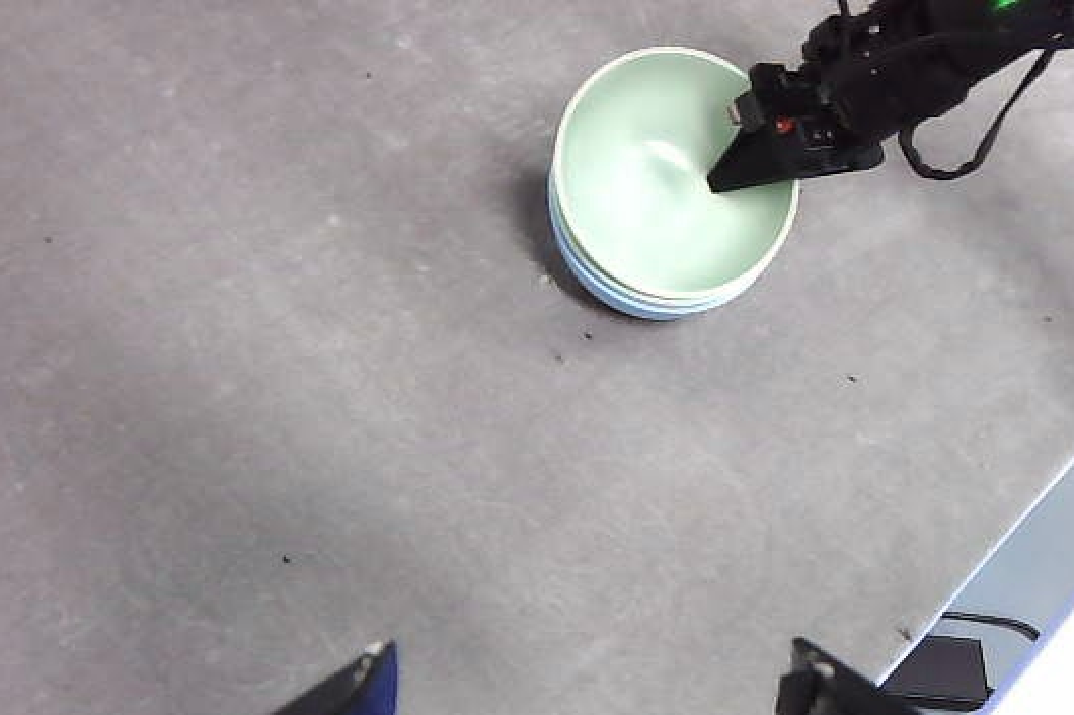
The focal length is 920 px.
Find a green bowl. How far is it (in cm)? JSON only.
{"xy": [643, 136], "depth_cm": 54.9}
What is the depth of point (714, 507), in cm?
52.4
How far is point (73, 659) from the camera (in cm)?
43.4
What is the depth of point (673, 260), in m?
0.541
